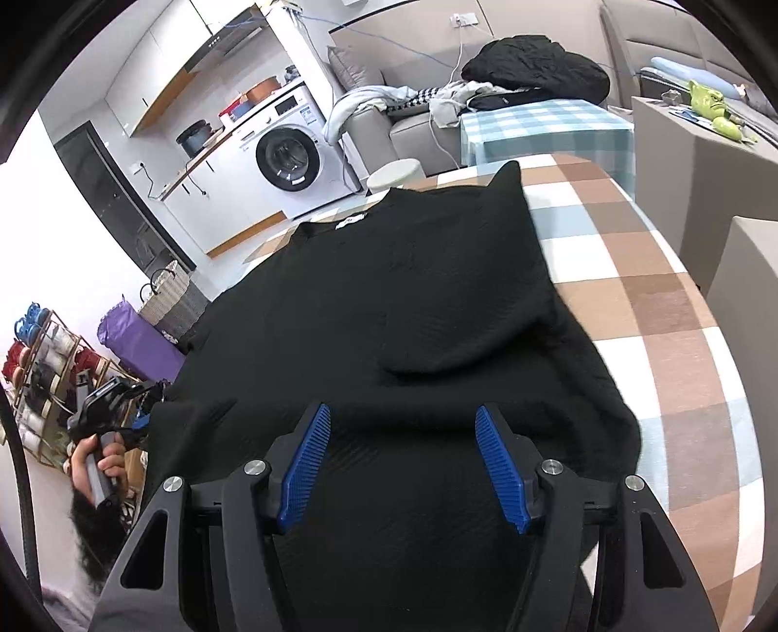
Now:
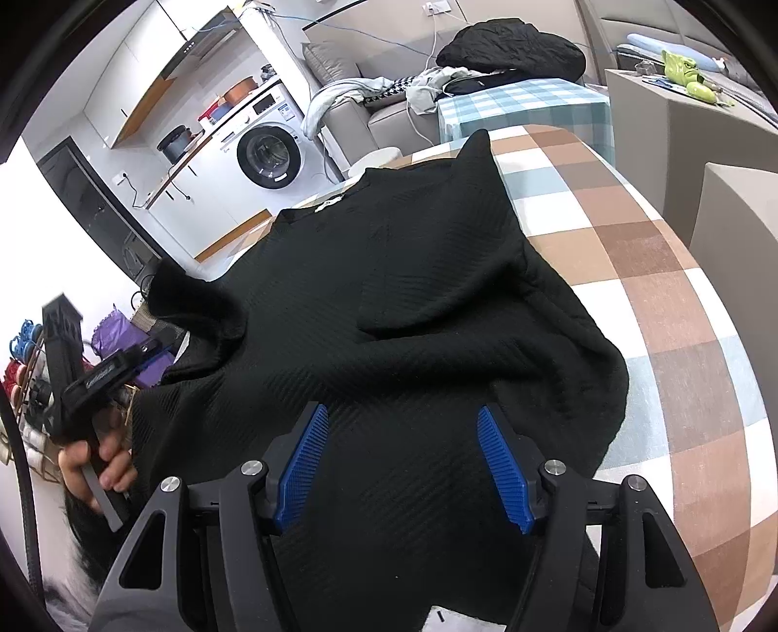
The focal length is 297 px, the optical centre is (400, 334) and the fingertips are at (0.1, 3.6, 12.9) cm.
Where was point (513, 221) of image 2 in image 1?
[542, 267]
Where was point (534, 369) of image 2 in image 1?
[554, 429]
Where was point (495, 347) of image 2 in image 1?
[516, 405]
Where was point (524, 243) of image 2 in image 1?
[554, 294]
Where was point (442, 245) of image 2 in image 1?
[469, 287]
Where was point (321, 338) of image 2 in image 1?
[339, 371]
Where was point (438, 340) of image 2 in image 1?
[460, 391]
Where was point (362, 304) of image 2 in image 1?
[384, 341]
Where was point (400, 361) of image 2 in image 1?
[422, 411]
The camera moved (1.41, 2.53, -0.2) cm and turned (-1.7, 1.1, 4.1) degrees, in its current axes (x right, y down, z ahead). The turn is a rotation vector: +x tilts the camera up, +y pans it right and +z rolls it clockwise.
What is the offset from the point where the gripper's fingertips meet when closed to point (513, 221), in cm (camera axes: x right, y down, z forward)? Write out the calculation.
In image 1: (542, 267)
Lens distortion: too large to triangulate
Depth by eye: about 23.4 cm
Right of the camera: about 9.9 cm
Down from the camera: about -9.9 cm
Offset = (right, down, depth) - fingertips = (9.9, -9.9, 23.4) - (0.1, 3.6, 12.9) = (9.8, -13.5, 10.5) cm
Would the fingertips close on that exact spot? no
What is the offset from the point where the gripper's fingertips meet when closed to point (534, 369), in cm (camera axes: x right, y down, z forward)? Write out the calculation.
In image 1: (554, 429)
Lens distortion: too large to triangulate
Depth by eye: about 15.7 cm
Right of the camera: about 7.7 cm
Down from the camera: about 2.0 cm
Offset = (right, down, depth) - fingertips = (7.7, 2.0, 15.7) - (0.1, 3.6, 12.9) = (7.6, -1.6, 2.8) cm
Would the fingertips close on that exact spot? no
